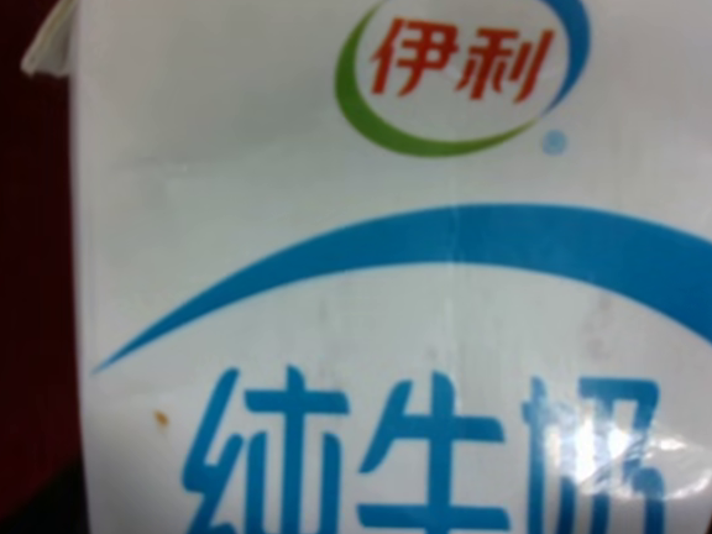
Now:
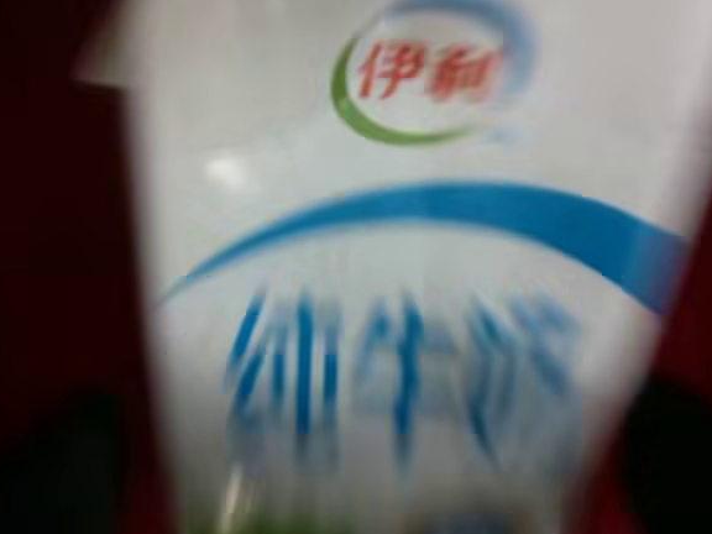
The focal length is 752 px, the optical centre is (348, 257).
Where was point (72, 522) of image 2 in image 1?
on the gripper
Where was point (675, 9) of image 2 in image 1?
out of view
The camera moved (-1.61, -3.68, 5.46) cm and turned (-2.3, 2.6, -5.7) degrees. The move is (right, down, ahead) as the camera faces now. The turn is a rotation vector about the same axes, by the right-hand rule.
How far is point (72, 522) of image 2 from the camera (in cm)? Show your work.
Same point in image 1: it moves with the camera, so can't triangulate
Depth by eye ~ 9.8 cm
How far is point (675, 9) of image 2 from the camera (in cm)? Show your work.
Same point in image 1: out of view, so can't triangulate
Depth by eye ~ 13.6 cm
